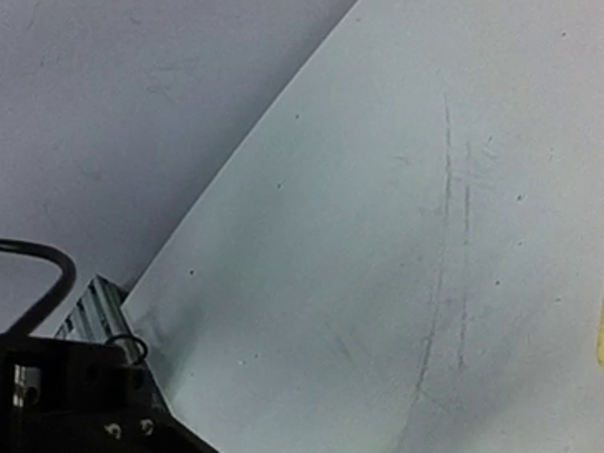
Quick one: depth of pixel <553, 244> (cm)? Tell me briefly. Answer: Maybe 34.6 centimetres.
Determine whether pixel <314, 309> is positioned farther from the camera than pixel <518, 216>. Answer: Yep
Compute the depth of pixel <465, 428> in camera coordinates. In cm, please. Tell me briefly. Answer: About 32.8 centimetres.
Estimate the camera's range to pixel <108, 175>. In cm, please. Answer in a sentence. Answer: I'd say 60.8 centimetres.
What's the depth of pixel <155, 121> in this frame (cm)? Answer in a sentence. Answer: That's 60.9 centimetres.
